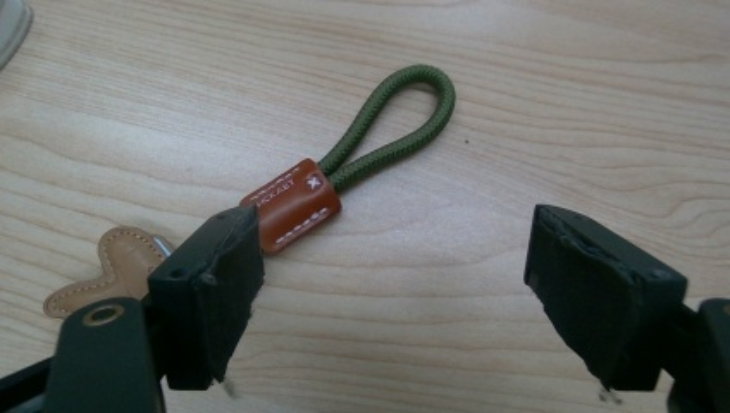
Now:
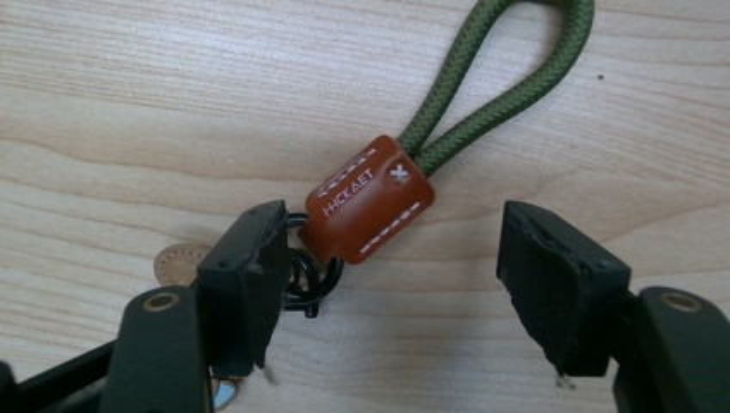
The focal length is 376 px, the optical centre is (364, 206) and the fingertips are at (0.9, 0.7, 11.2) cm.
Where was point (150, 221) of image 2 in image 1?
[107, 211]
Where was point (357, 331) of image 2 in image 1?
[267, 326]
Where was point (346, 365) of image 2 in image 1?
[253, 361]
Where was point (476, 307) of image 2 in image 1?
[372, 312]
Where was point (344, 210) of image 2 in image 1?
[267, 207]
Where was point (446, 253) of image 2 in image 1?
[350, 261]
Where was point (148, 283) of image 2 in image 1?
[90, 266]
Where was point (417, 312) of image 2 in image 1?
[322, 312]
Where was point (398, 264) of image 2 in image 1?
[309, 266]
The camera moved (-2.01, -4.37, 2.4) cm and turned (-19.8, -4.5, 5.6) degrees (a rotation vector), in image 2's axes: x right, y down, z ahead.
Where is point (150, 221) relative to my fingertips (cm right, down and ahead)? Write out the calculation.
Match in image 1: (107, 211)
Lens distortion: small
Without the rotation = (107, 211) rotated by (19.8, 4.5, -5.6) degrees = (134, 104)
Disparity in y = 104 - 221 = -117 px
Pixels from centre = 104 - 206 = -102 px
Depth = (focal length * move down - pixels from centre * move ahead) / disparity = (376 * (-4.37) - (-102) * 2.4) / (-117) = (-1643.12 - (-244.8)) / (-117) = -1398.32 / (-117) = 12.0 cm
Right of the camera = (x - centre x) * depth / focal length = (150 - 364) * 12.0 / 376 = -6.8 cm
Down from the camera = (y - centre y) * depth / focal length = (221 - 206) * 12.0 / 376 = 0.5 cm
Offset = (right, down, depth) - fingertips = (-6.8, 0.5, 12.0) - (0.9, 0.7, 11.2) = (-7.7, -0.2, 0.8) cm
Between the fingers? no
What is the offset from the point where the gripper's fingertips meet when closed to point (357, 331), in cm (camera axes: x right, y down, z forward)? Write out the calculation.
Match in image 1: (267, 326)
Lens distortion: small
Without the rotation = (267, 326) rotated by (19.8, 4.5, -5.6) degrees = (307, 198)
Disparity in y = 198 - 331 = -133 px
Pixels from centre = 198 - 206 = -8 px
Depth = (focal length * move down - pixels from centre * move ahead) / disparity = (376 * (-4.37) - (-8) * 2.4) / (-133) = (-1643.12 - (-19.2)) / (-133) = -1623.92 / (-133) = 12.2 cm
Right of the camera = (x - centre x) * depth / focal length = (357 - 364) * 12.2 / 376 = -0.2 cm
Down from the camera = (y - centre y) * depth / focal length = (331 - 206) * 12.2 / 376 = 4.1 cm
Offset = (right, down, depth) - fingertips = (-0.2, 4.1, 12.2) - (0.9, 0.7, 11.2) = (-1.1, 3.4, 1.0) cm
Between the fingers? no
